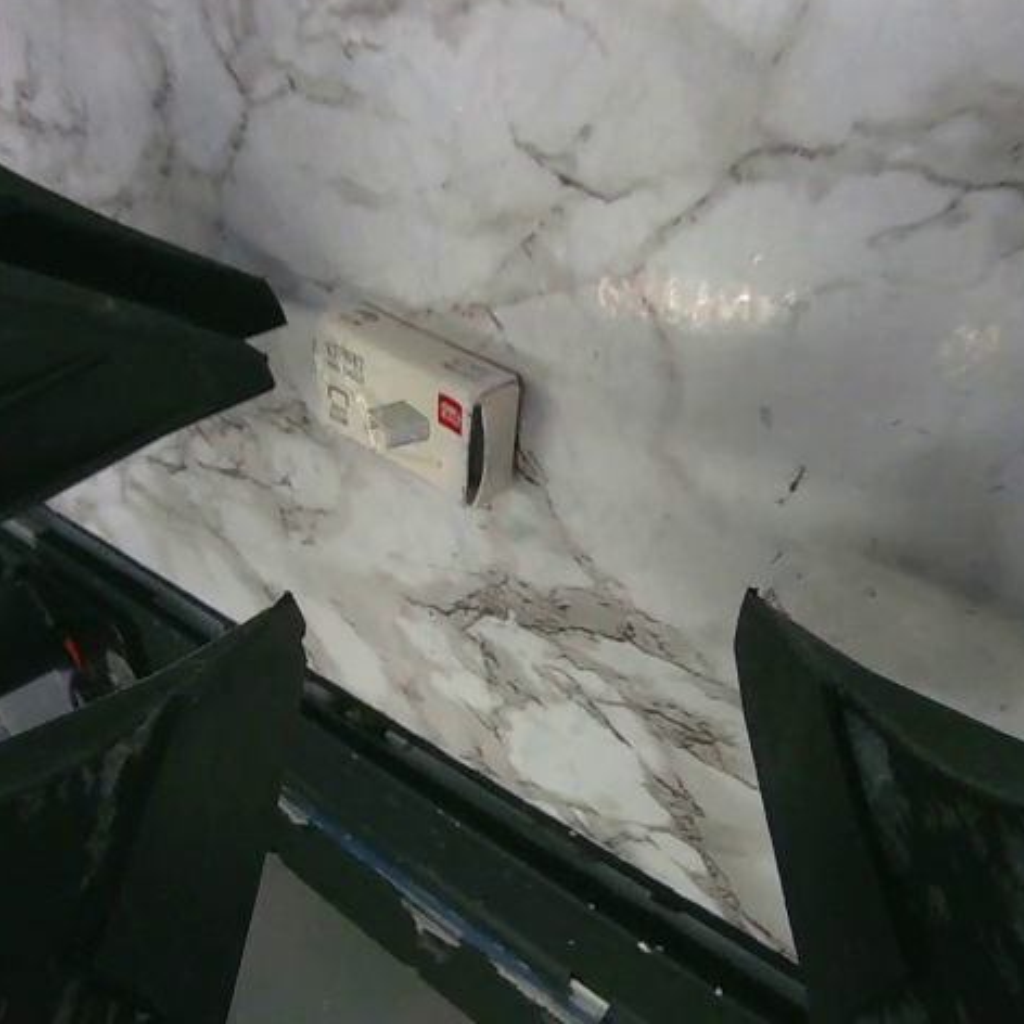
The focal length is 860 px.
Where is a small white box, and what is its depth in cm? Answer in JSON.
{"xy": [426, 404], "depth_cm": 20.0}
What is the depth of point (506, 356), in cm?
19.9
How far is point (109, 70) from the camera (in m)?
0.252
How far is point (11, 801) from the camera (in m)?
0.068
